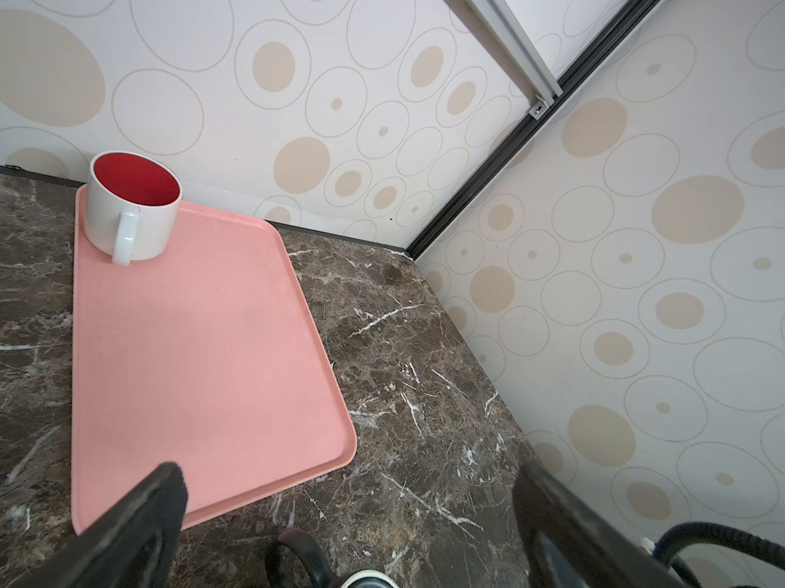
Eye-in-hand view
Prompt: The mug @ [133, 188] lands on which side, right or left, if the image is flipped side-to-side?
Response: Right.

Prompt: Scanning the photo from top to bottom, do you reach the dark handle @ [294, 540] after the rounded loop handle @ [127, 229]?
Response: Yes.

Prompt: When the mug is spotted before the dark handle @ [294, 540] during a straight side-to-side glance across the photo, toward which side, right or left, is the glance moving?
Response: Right.

Prompt: If this photo were flipped left-to-right, would the rounded loop handle @ [127, 229] appear to the left or right of the dark handle @ [294, 540]?
Response: Right.

Prompt: For someone facing the lens head-on, which arm, left or right, could reach the tray @ [205, 386] without crossing their body?
Response: Right.

Prompt: If the frame stays fixed, which way must the picture move to put the tray @ [205, 386] in the centre, left or right?
Response: Right.

